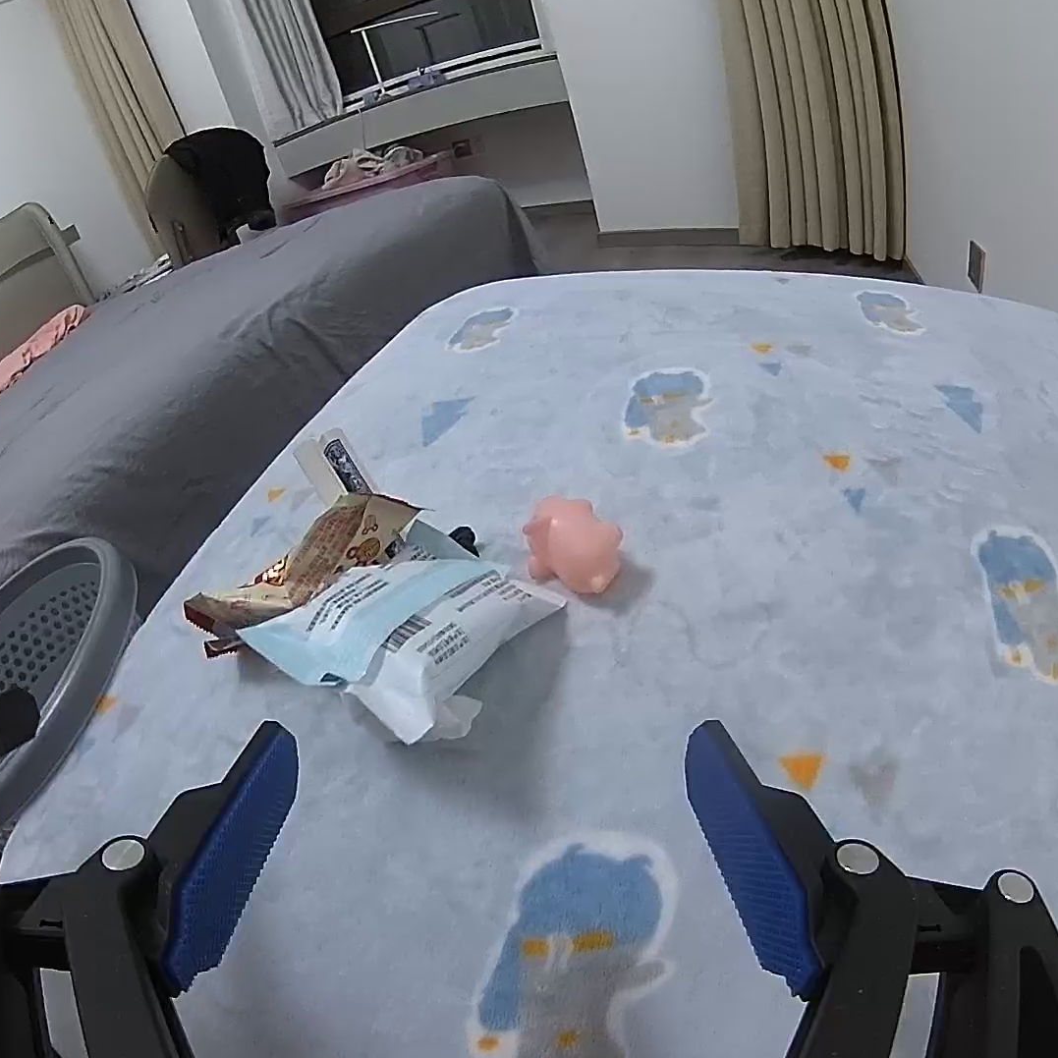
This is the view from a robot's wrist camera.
Operator: width of the pink toy? (in cm) Just the number.
Robot: 4.4
Operator: Say the depth of the snack bag. (in cm) Just the number.
Robot: 23.9
Operator: Which object has the greater depth, the blue-white wrapper or the pink toy?
Robot: pink toy
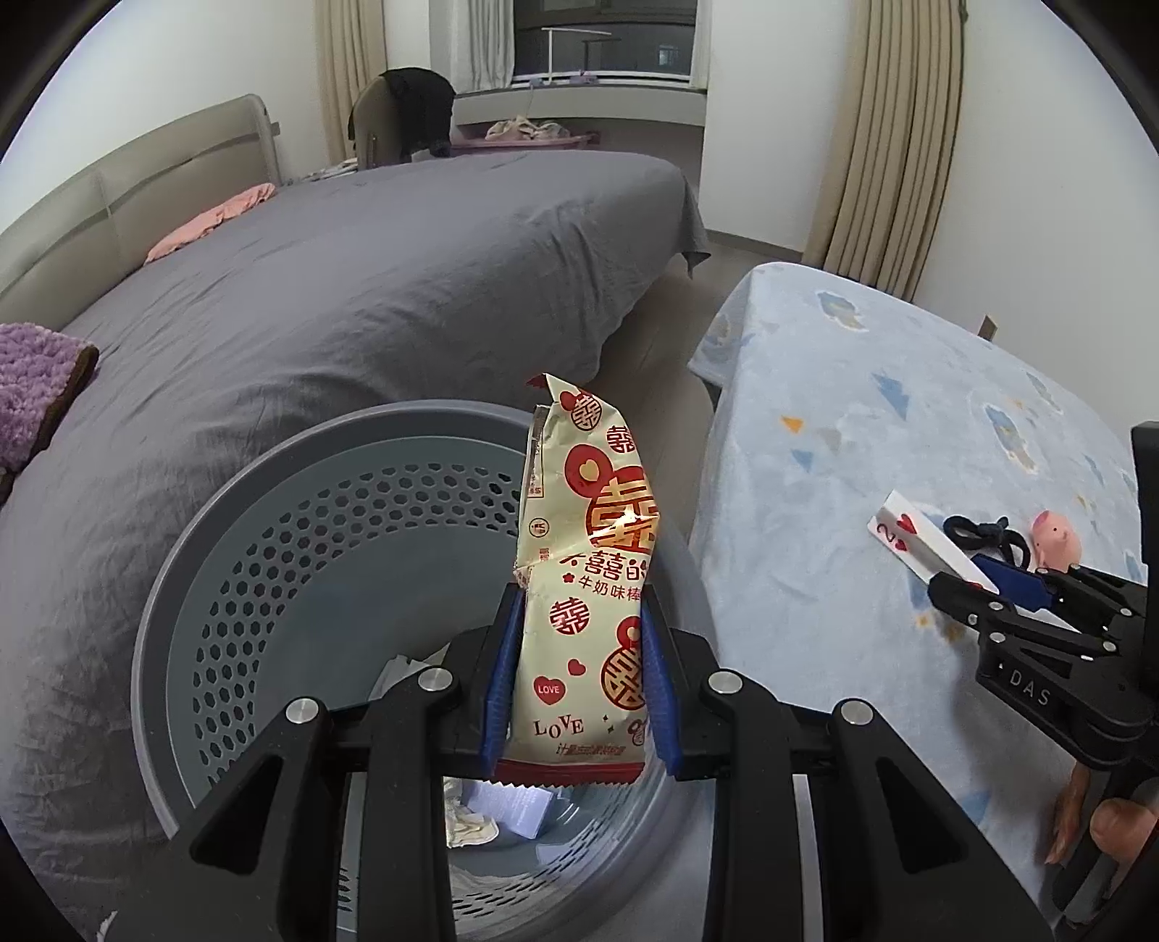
Operator: width of the cream snack wrapper? (in cm) Just the number.
Robot: 3.4
Operator: Say the depth of the cream snack wrapper. (in cm) Just the number.
Robot: 11.3
Operator: Which object has the greater depth, the grey cover or the round grey perforated waste basket?
Robot: grey cover
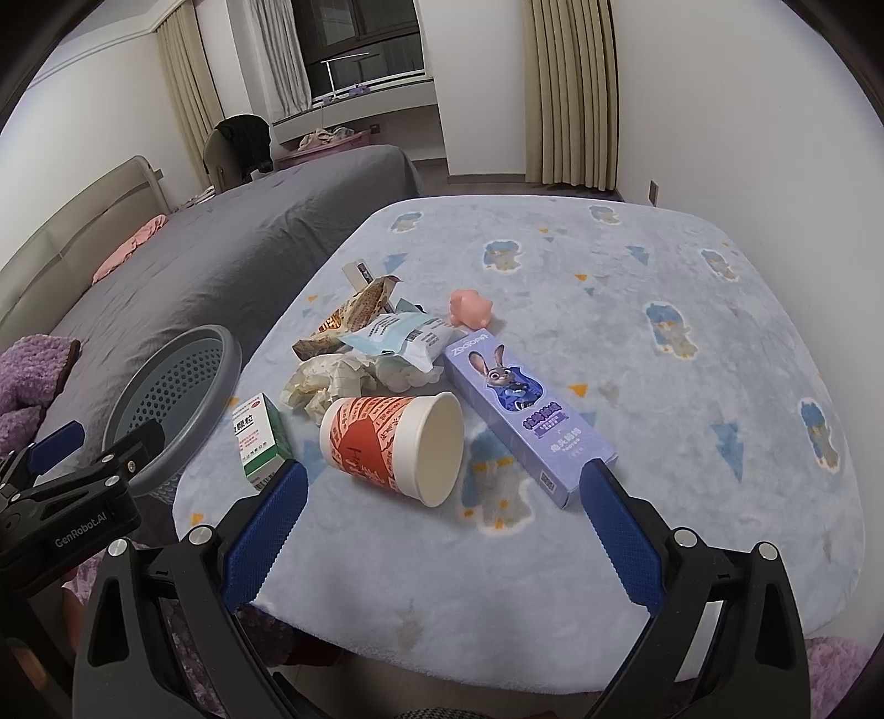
Operator: width of the red-and-white paper cup? (in cm) Just the number.
Robot: 5.8
Operator: Say the depth of the purple carton. (in cm) Just the number.
Robot: 22.7
Operator: Which object has the greater depth, the red-and-white paper cup or the small pink toy?
Robot: small pink toy
